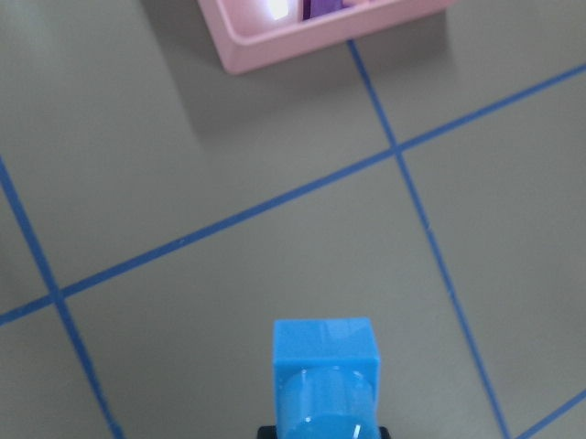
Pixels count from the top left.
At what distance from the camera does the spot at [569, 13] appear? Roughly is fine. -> Roughly 0.60 meters from the viewpoint.
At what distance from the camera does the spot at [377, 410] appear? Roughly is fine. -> Roughly 0.49 meters from the viewpoint.
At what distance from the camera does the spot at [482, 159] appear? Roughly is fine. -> Roughly 0.55 meters from the viewpoint.
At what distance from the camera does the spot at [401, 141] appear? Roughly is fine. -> Roughly 0.52 meters from the viewpoint.
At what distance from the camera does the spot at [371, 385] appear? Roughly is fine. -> Roughly 0.16 meters from the viewpoint.
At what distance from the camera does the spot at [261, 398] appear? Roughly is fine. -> Roughly 0.46 meters from the viewpoint.
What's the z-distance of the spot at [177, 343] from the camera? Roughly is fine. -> Depth: 0.44 meters.
